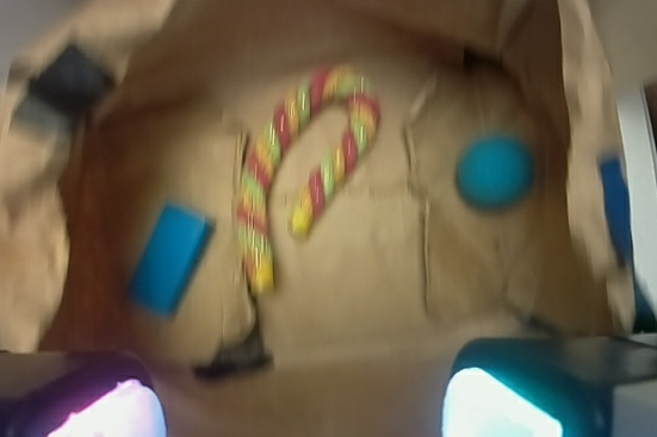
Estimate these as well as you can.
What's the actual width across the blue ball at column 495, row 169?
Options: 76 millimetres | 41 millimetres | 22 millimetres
41 millimetres
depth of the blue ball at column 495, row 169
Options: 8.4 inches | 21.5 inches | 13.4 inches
8.4 inches
